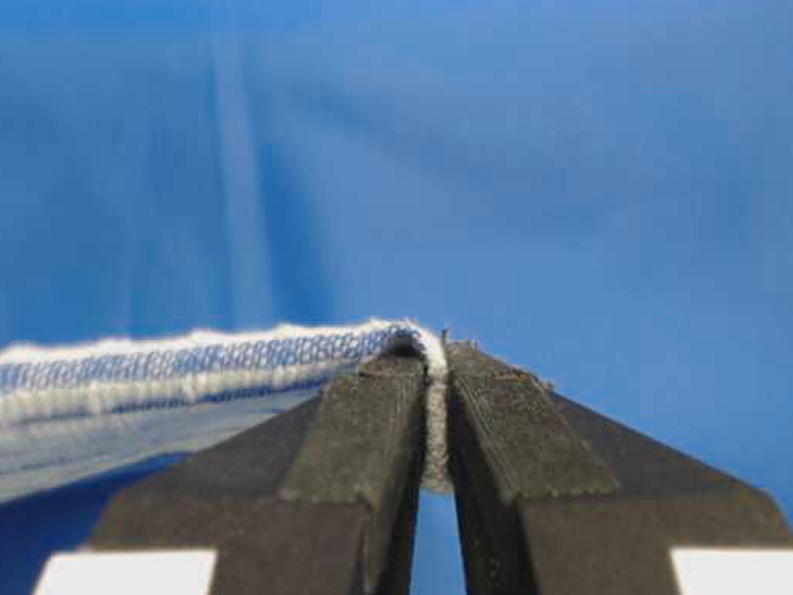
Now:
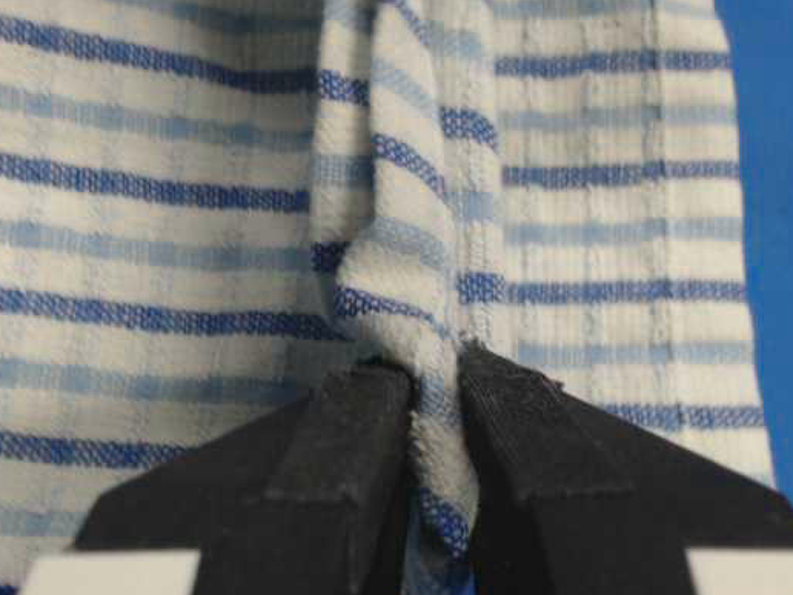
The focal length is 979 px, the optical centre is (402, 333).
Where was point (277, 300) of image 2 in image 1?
out of view
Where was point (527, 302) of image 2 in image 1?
out of view
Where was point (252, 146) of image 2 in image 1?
out of view
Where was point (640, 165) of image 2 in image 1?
out of view
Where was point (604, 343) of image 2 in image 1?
out of view
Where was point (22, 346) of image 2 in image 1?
out of view
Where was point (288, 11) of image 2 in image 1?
out of view
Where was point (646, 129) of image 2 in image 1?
out of view
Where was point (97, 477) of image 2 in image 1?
out of view
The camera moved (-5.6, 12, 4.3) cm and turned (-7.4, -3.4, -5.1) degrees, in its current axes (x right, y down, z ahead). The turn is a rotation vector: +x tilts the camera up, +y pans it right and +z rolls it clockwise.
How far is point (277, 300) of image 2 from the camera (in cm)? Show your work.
Match in image 1: out of view, so can't triangulate
Estimated depth ~ 18.5 cm
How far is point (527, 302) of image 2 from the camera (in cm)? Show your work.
Match in image 1: out of view, so can't triangulate
Estimated depth ~ 18.4 cm
